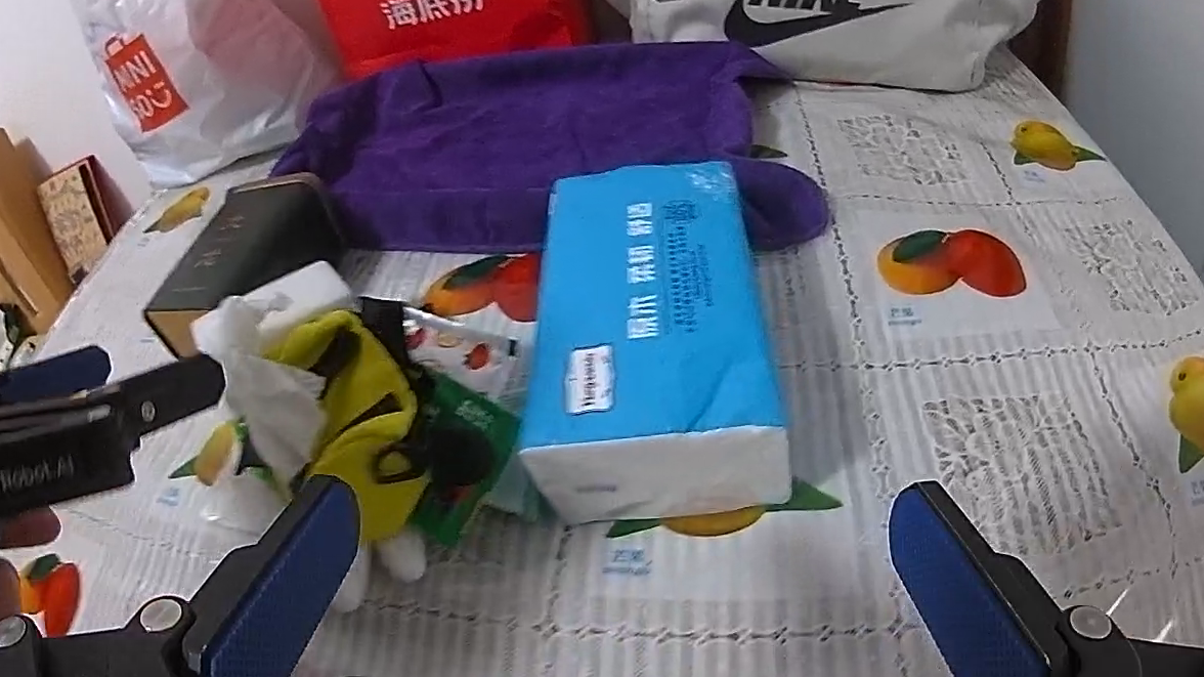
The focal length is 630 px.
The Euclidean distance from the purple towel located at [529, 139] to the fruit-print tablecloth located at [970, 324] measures 32.2 cm.
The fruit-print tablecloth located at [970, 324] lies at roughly 27.1 cm from the camera.
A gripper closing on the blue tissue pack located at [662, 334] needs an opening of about 8.4 cm.
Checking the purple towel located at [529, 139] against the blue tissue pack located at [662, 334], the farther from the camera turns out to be the purple towel.
